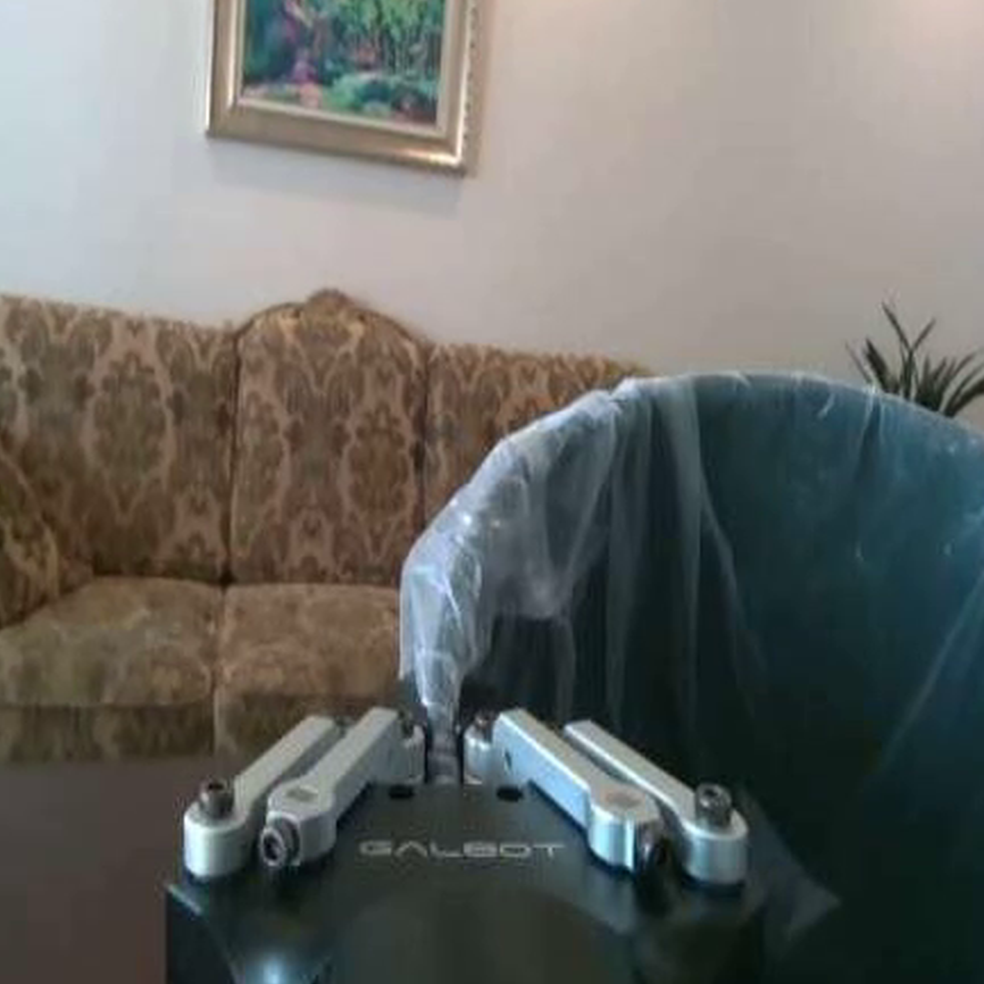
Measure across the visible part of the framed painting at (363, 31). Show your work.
Real size ~ 80.0 cm
Endpoints: (215, 25), (476, 37)
Size in pixels = sqrt((476 - 215)**2 + (37 - 25)**2) = 261 px
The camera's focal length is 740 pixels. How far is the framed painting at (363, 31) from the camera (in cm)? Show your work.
Distance = focal length * real size / size in pixels = 740 * 80.0 / 261 = 226.8 cm
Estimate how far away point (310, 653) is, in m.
1.512
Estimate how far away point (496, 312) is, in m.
2.452
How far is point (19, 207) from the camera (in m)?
2.145
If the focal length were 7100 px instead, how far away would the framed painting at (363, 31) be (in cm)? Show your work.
Distance = focal length * real size / size in pixels = 7100 * 80.0 / 261 = 2176.2 cm
